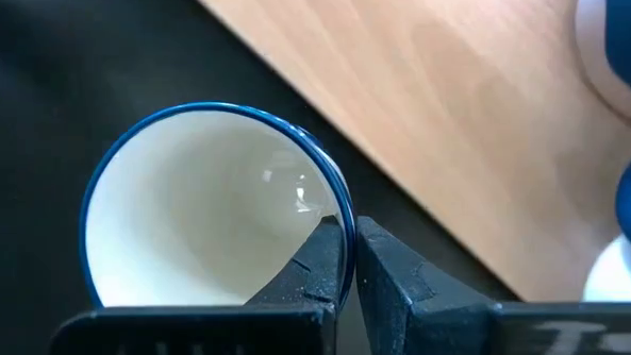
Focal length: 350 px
The distance between the camera and the surface at (242, 178) comes out to 14.4cm.
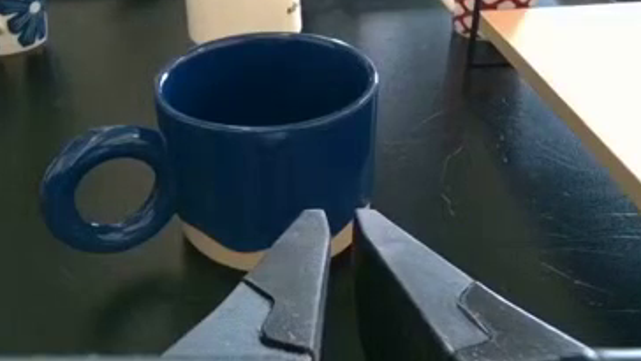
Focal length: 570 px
The distance between the camera and the surface at (92, 198) comes out to 33.2cm.
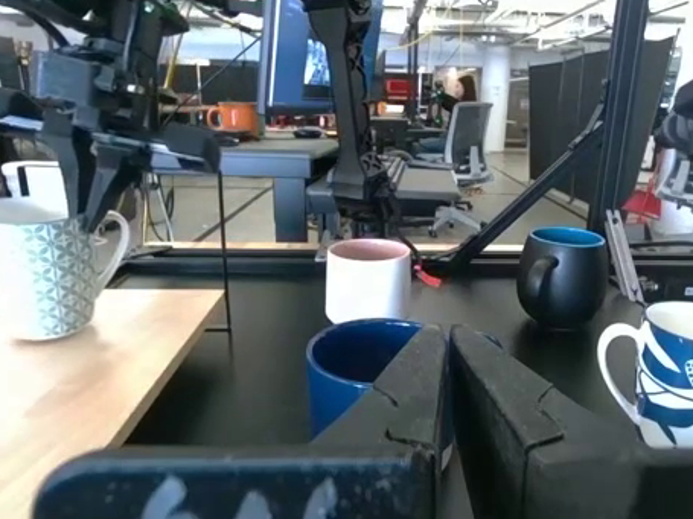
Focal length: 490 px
The distance between the camera and the surface at (121, 117) comes out to 41.8cm.
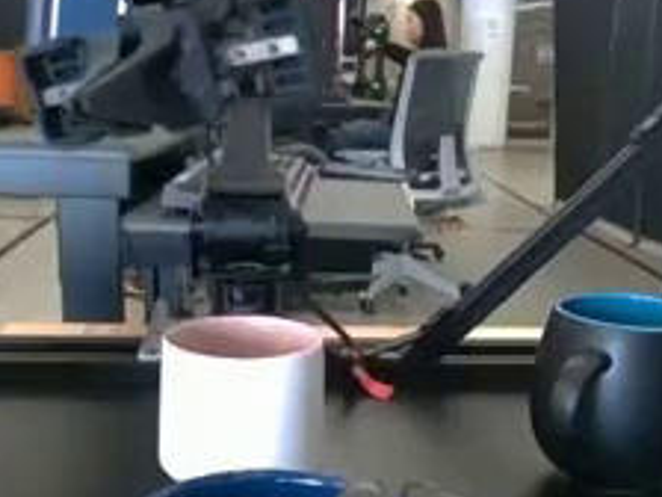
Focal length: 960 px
The distance between the camera and the surface at (69, 181) comes out to 109.3cm.
